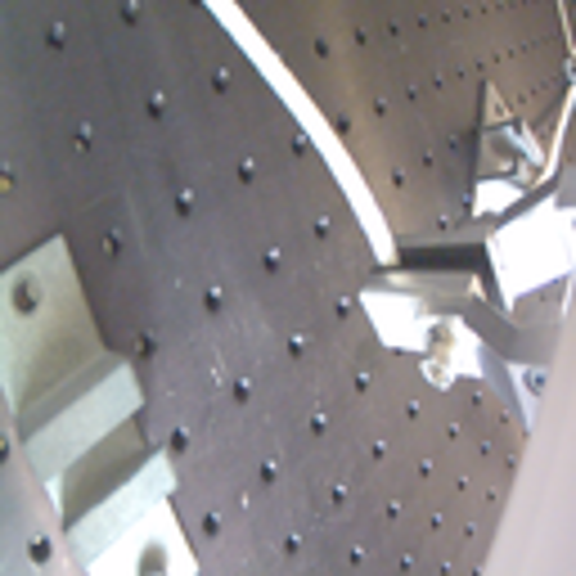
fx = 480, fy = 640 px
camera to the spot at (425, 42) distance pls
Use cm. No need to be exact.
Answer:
roughly 22cm
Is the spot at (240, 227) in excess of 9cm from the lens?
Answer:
yes
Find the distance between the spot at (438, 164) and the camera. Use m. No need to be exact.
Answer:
roughly 0.22m
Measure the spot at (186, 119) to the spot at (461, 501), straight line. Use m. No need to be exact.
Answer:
roughly 0.19m
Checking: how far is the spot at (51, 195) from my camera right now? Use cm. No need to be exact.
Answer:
roughly 12cm
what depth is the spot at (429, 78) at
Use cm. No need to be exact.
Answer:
roughly 22cm
